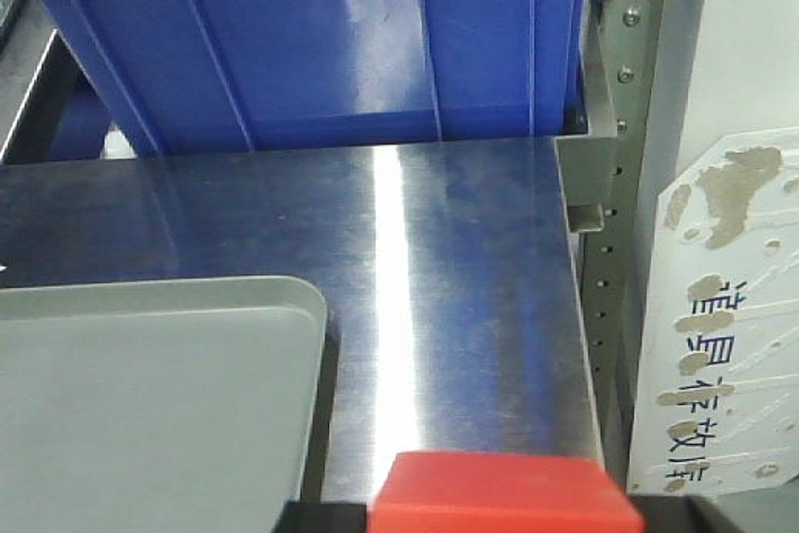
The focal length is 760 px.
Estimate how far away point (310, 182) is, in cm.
50.8
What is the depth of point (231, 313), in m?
0.42
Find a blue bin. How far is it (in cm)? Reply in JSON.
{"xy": [193, 76], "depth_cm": 49.7}
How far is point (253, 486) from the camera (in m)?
0.35
